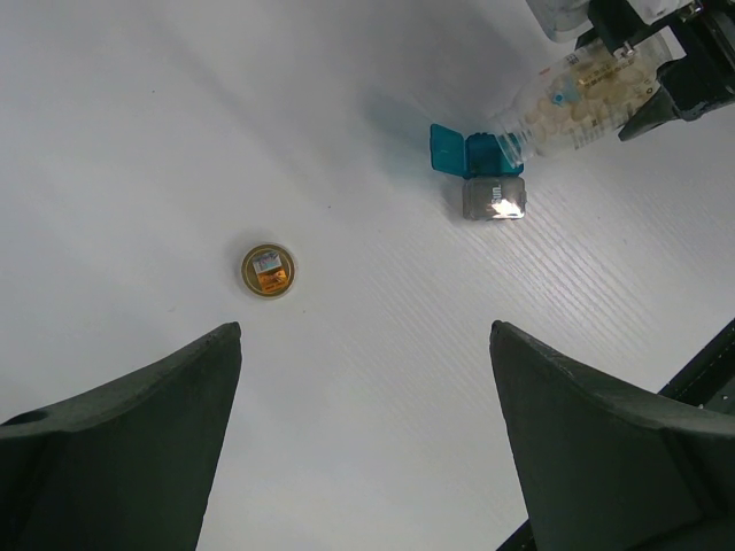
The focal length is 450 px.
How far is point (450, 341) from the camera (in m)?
0.325
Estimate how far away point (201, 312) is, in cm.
31.6
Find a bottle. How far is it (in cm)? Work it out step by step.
Pixel: (590, 92)
Edges: (561, 60), (605, 133)
Size in the image = sqrt((605 - 561)^2 + (133 - 60)^2) = 85 px
Physical size ≈ 4.7 cm
Depth = focal length * physical size / size in the image = 450 * 4.7 / 85 = 24.9 cm
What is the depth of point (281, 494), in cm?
32.2
